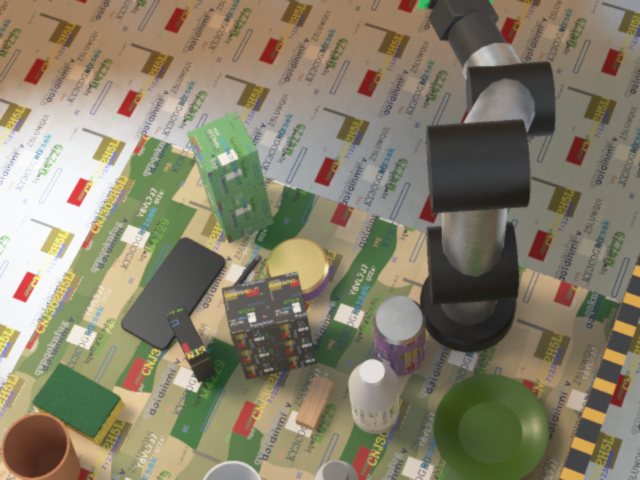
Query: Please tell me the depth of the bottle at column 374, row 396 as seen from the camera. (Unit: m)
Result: approx. 1.6 metres
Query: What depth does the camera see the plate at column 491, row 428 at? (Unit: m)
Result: approx. 1.7 metres
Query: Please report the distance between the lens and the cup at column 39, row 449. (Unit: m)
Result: approx. 1.7 metres
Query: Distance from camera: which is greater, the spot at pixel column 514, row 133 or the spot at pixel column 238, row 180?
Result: the spot at pixel column 238, row 180
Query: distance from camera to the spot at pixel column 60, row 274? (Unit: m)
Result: approx. 2.7 metres
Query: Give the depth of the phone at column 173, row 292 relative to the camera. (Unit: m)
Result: approx. 1.8 metres
